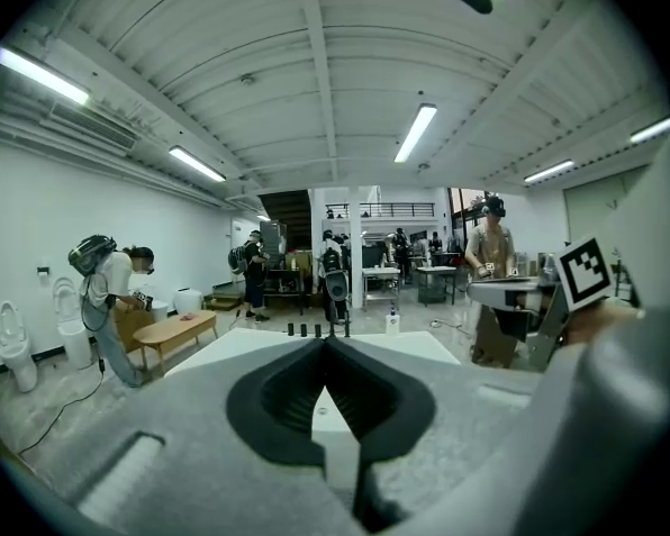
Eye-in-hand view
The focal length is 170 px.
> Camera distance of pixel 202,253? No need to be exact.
340 cm
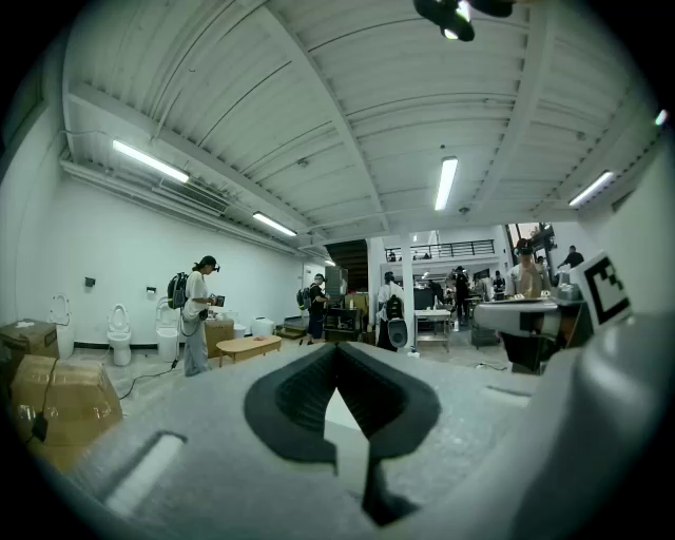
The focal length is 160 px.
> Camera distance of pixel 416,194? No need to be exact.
248 cm
